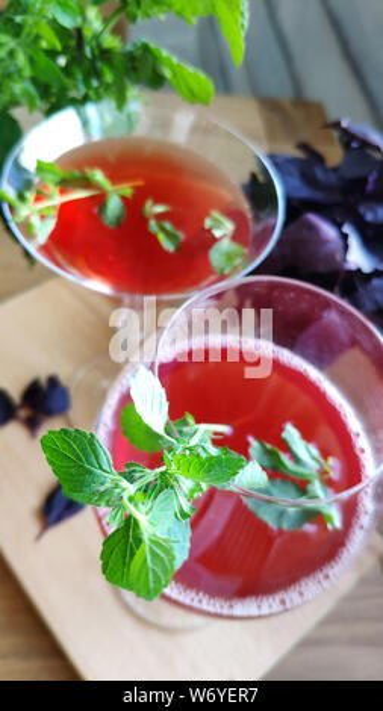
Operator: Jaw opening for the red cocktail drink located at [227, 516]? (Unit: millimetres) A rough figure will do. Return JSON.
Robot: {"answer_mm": 95}
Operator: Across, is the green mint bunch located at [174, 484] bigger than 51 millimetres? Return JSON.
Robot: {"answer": true}
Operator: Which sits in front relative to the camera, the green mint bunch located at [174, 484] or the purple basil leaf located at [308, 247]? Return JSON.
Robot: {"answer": "green mint bunch"}
